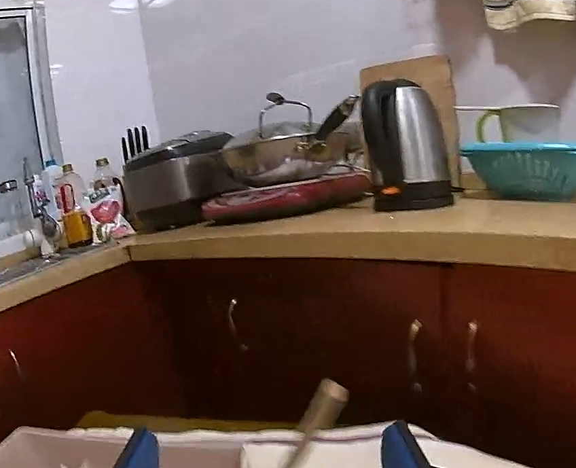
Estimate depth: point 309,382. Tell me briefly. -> Around 0.67 meters.
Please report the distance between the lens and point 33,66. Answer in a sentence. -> That's 1.37 meters.
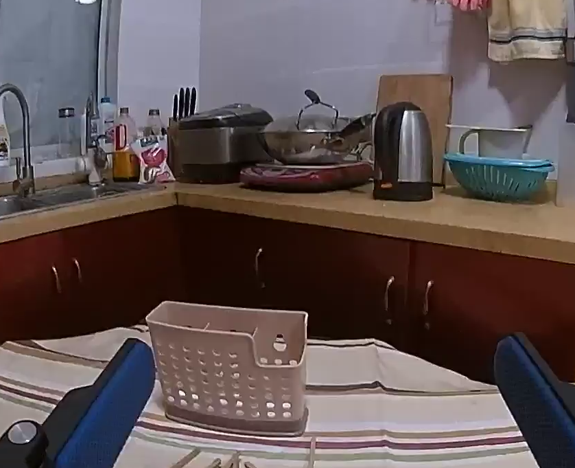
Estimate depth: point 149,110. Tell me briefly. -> Around 1.49 meters.
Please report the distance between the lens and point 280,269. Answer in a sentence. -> That's 1.01 meters.
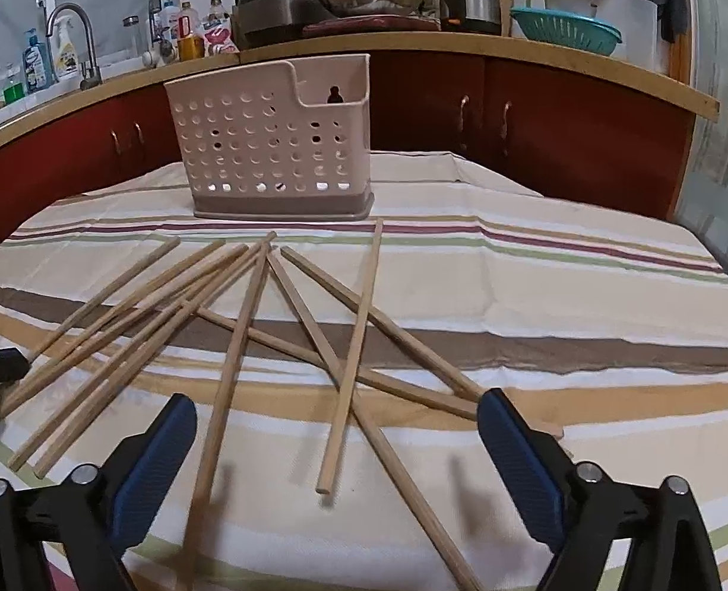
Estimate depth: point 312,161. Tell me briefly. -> Around 0.29 meters.
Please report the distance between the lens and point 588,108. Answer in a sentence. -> That's 0.45 meters.
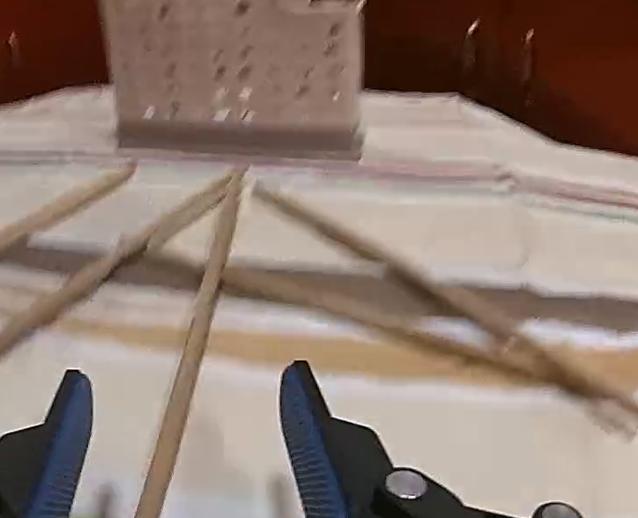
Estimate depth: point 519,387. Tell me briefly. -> Around 0.19 meters.
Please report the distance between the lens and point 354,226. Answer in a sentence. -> That's 0.29 meters.
